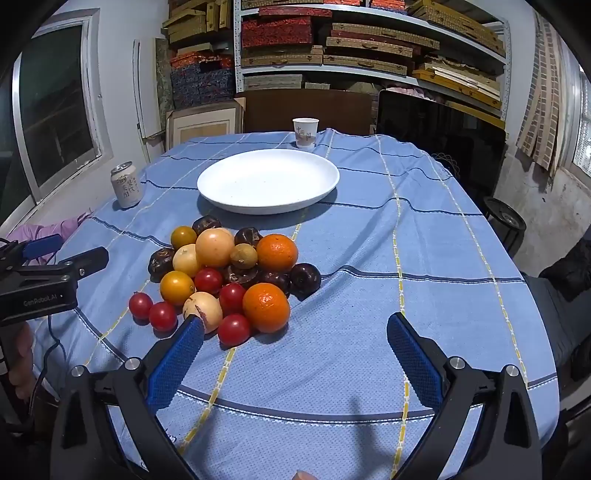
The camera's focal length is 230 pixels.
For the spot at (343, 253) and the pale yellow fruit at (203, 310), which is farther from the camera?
the spot at (343, 253)
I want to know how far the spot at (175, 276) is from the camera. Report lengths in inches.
about 8.3 in
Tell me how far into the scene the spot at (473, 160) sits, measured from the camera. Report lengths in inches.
about 43.4 in
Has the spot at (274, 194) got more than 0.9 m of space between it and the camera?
no
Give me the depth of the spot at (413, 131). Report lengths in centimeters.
about 111.3 cm
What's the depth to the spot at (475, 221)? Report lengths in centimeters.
about 32.5 cm
